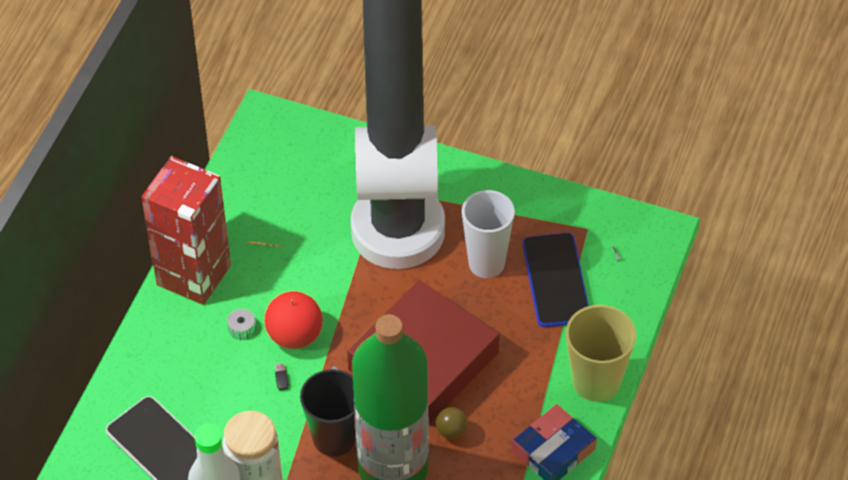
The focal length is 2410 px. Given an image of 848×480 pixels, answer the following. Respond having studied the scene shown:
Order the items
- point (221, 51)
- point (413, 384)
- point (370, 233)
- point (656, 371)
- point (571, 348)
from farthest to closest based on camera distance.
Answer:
point (221, 51) → point (656, 371) → point (370, 233) → point (571, 348) → point (413, 384)

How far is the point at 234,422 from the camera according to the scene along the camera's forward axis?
2.86 meters

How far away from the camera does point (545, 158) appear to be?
4.46 m

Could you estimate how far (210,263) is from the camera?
3104 millimetres

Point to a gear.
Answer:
(241, 324)

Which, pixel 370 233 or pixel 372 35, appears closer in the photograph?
pixel 372 35

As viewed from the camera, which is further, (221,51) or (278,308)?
(221,51)

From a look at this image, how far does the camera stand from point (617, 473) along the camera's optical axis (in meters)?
4.06

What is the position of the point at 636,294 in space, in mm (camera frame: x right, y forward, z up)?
(278, 3146, -71)

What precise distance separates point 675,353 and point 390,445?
4.666 feet

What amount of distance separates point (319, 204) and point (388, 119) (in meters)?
0.27

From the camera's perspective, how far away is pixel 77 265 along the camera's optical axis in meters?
3.15

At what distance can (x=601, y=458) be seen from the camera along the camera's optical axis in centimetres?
299.8

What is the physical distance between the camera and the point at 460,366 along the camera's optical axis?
3.02 m

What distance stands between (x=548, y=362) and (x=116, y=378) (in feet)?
1.81

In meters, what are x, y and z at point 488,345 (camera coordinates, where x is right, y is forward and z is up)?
(0.082, 3.047, -0.134)

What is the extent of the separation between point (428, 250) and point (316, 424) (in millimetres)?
340

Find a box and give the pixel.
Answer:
(554, 444)

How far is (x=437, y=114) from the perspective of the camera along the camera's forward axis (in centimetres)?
452.9
